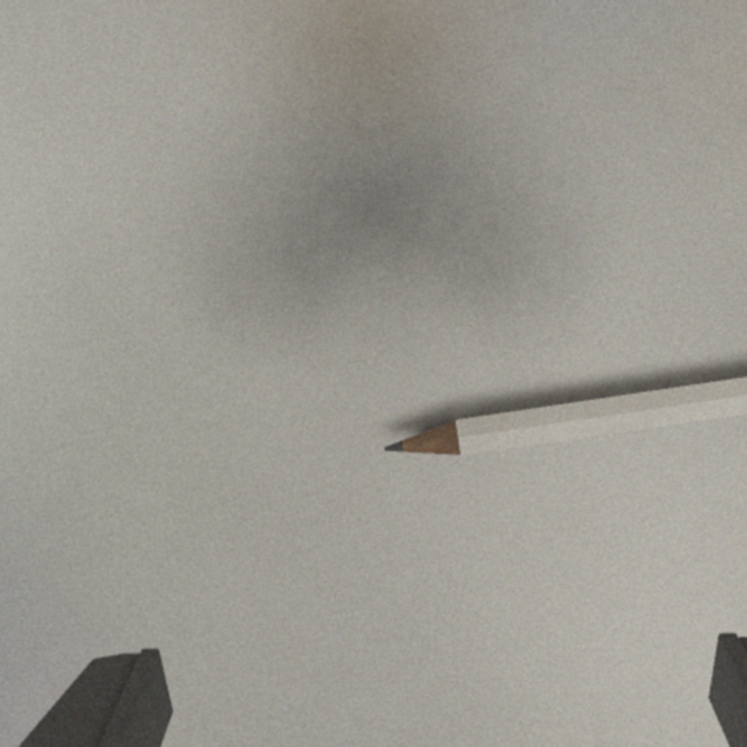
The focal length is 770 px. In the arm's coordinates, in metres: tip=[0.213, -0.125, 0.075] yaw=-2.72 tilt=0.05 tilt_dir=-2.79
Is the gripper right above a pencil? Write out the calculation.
Pencil: pixel (646, 410)
Spot straight below the gripper: (412, 417)
Gap right in the picture ≈ 0.044 m
Gap up in the picture ≈ 0.002 m
Picture right, in the arm's axes = (cos(yaw), sin(yaw)) = (cos(-2.72), sin(-2.72)) = (-0.912, -0.409)
Picture up, in the arm's axes = (-sin(yaw), cos(yaw)) = (0.409, -0.912)
Move = gap right · picture right + gap up · picture up = 0.044 · (-0.912, -0.409) + 0.002 · (0.409, -0.912) = (-0.039, -0.020) m
New position = tip + move = (0.213, -0.125) + (-0.039, -0.020) = (0.174, -0.145) m
Distance to move = √((-0.039)² + (-0.020)²) = 0.044 m
Lined up (within 0.02 m)? 0.044 ≥ 0.02, so no
